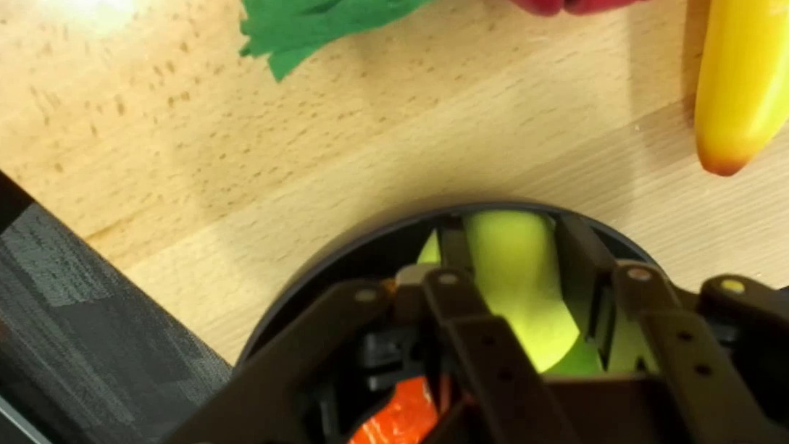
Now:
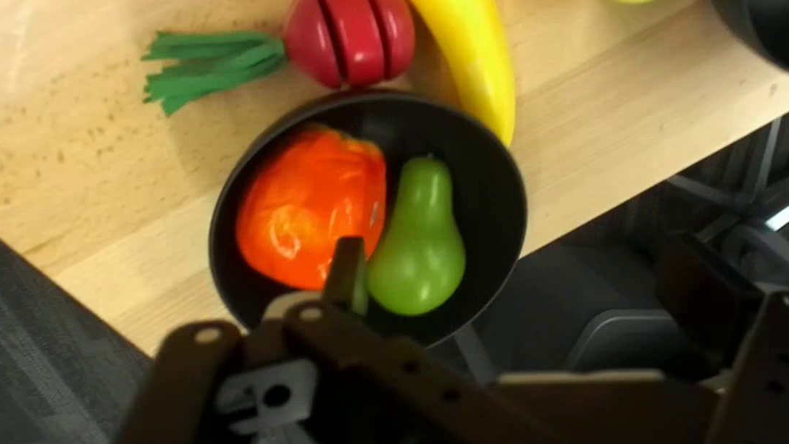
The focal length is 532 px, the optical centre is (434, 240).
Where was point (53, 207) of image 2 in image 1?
[117, 179]
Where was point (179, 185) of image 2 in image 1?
[279, 156]
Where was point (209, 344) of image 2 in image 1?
on the gripper
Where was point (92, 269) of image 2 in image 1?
[170, 265]
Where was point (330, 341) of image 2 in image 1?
on the gripper
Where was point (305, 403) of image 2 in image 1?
on the gripper
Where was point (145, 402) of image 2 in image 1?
on the gripper
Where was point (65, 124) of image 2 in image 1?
[123, 56]
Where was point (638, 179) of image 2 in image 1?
out of view
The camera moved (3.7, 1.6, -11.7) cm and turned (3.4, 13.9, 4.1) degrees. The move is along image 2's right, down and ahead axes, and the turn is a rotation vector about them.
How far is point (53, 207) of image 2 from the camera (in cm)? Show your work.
In image 1: (117, 179)
Lens distortion: small
With the camera's turn undone = (117, 179) rotated by (-3.4, -13.9, -4.1) degrees = (-94, 234)
Parallax in x = -94 - 53 = -147 px
Pixels from centre = -94 - 434 = -528 px
Depth = (focal length * move right - pixels from centre * move ahead) / parallax = (532 * 3.7 - (-528) * (-11.7)) / (-147) = (1968.4 - 6177.6) / (-147) = -4209.2 / (-147) = 28.6 cm
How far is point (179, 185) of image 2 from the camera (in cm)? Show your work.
In image 1: (279, 156)
Lens distortion: small
With the camera's turn undone = (279, 156) rotated by (-3.4, -13.9, -4.1) degrees = (122, 198)
Parallax in x = 122 - 179 = -57 px
Pixels from centre = 122 - 434 = -312 px
Depth = (focal length * move right - pixels from centre * move ahead) / parallax = (532 * 3.7 - (-312) * (-11.7)) / (-57) = (1968.4 - 3650.4) / (-57) = -1682 / (-57) = 29.5 cm
